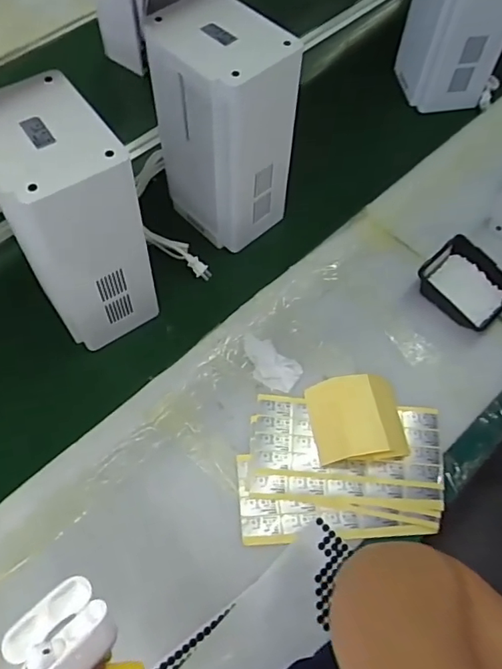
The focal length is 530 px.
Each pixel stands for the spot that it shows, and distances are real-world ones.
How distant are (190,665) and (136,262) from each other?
53.2 cm

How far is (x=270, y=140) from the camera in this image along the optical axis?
2.608ft

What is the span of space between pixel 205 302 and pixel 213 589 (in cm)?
43.6

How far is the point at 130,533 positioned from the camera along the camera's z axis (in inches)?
28.74

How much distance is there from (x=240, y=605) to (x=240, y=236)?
57.4 cm

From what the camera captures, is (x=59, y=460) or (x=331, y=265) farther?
(x=331, y=265)

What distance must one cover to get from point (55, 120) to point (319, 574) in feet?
2.168

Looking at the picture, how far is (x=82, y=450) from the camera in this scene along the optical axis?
0.767m

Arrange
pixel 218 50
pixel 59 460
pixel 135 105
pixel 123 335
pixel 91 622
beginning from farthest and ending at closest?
pixel 135 105 → pixel 123 335 → pixel 59 460 → pixel 218 50 → pixel 91 622

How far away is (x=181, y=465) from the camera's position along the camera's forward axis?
2.522 ft

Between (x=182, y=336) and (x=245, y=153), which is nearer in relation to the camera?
(x=245, y=153)

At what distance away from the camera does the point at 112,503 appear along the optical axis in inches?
29.17

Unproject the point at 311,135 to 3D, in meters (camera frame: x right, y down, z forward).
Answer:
(0.119, -0.394, 1.039)

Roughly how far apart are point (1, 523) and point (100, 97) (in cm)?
94.5

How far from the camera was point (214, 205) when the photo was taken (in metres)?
0.872

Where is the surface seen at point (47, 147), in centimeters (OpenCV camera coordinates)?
(-23.3, -21.4, 59.8)

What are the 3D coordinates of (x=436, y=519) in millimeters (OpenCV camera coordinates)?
(258, 257, 751)

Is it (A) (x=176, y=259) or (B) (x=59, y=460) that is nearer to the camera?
(B) (x=59, y=460)

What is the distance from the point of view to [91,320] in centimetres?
80.2

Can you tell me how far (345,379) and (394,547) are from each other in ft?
1.500

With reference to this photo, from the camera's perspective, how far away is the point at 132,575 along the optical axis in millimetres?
710

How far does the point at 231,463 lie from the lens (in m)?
0.778

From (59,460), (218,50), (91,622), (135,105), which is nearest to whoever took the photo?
(91,622)
